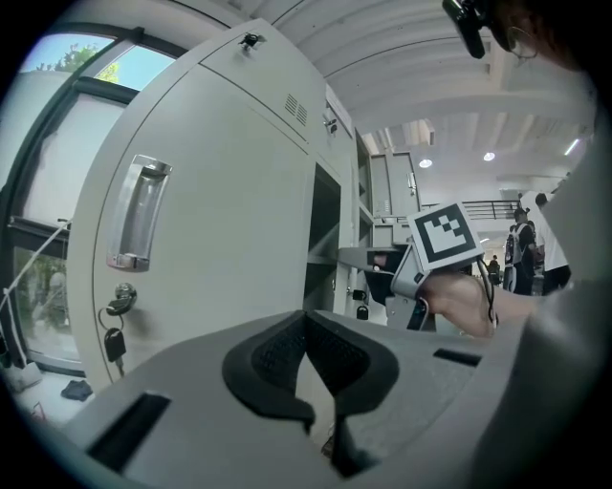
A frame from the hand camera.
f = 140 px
> Let me know the depth of the spot at column 223, row 343.
A: 58 mm
B: 27 mm
C: 124 mm
D: 264 mm
A
> Work out which of the spot at column 392, row 319 and the spot at column 403, row 138 is closer to the camera.
A: the spot at column 403, row 138
B: the spot at column 392, row 319
B
> How far does the camera sit from the spot at column 220, row 163?
A: 274 mm
B: 909 mm
C: 150 mm
D: 499 mm
C
> Between the spot at column 423, row 226 and the spot at column 392, row 319, how far is it?
A: 57 mm
B: 232 mm
C: 115 mm
D: 28 mm
C
> Depth of the spot at column 348, row 201 from the viewer?
A: 188 mm
B: 272 mm
B
> Depth reading at the spot at column 257, row 163?
A: 97 mm
B: 49 mm
C: 192 mm
C
> The spot at column 423, row 226 — depth?
A: 127 mm
B: 50 mm
C: 80 mm
D: 202 mm
A
